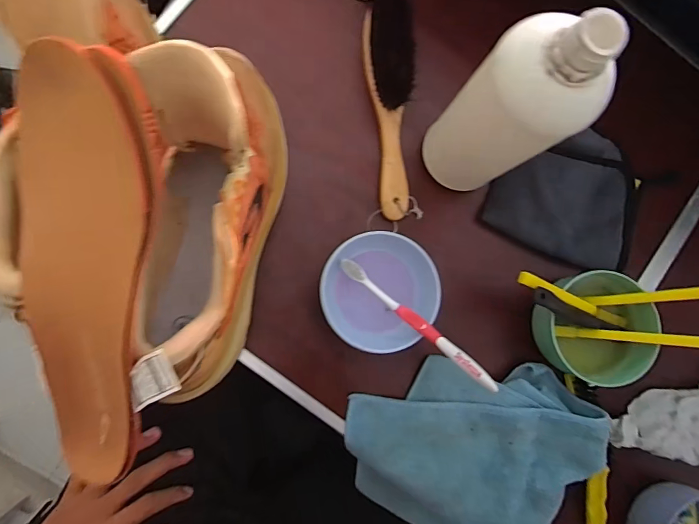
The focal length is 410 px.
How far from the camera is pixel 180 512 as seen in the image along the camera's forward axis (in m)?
0.438

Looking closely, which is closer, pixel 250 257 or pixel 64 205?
pixel 64 205

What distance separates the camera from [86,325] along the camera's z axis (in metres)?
0.285

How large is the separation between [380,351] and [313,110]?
267 millimetres

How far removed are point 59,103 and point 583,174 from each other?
0.471m

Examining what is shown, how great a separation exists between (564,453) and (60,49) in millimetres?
527

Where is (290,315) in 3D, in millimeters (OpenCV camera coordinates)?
(-61, 55, 430)

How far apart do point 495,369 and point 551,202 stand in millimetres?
191

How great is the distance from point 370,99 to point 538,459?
0.410 metres

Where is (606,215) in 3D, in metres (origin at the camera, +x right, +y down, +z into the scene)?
(0.275, -0.050, 0.445)

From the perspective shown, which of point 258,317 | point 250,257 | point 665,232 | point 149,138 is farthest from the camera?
point 665,232

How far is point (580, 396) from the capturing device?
434mm

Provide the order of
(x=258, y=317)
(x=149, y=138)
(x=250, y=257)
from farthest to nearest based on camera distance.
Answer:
(x=258, y=317)
(x=250, y=257)
(x=149, y=138)

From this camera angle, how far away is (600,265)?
440 mm

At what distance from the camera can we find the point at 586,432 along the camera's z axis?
39.3cm

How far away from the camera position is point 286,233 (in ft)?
1.443

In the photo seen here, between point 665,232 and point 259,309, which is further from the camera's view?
point 665,232

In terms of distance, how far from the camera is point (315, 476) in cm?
54.4

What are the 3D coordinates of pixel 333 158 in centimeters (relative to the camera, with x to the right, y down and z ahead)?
(-1.8, -11.4, 45.8)

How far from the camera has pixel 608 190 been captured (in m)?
0.445

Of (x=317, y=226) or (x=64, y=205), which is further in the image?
(x=317, y=226)

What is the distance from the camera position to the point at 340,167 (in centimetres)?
45.8

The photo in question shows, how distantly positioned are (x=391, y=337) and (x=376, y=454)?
121mm
